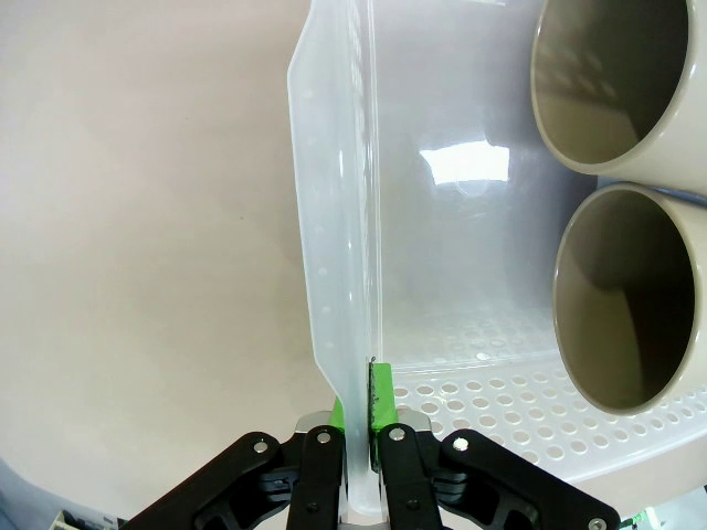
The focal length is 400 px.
distance camera the surface at (x=106, y=347)
Options: 217 mm | 112 mm

217 mm

In three-dimensional space, how far apart are the surface at (x=591, y=208) and the surface at (x=530, y=511)?
Options: 243 mm | 60 mm | 121 mm | 492 mm

121 mm

How far is the surface at (x=539, y=67) from where the picture was taken?
Options: 98 mm | 220 mm | 330 mm | 147 mm

147 mm

the depth at the surface at (x=530, y=511)?
Options: 45 mm | 73 mm | 27 mm | 119 mm

73 mm

How far is the surface at (x=580, y=465) from me, looking through this camera?
Options: 138 mm | 242 mm

138 mm

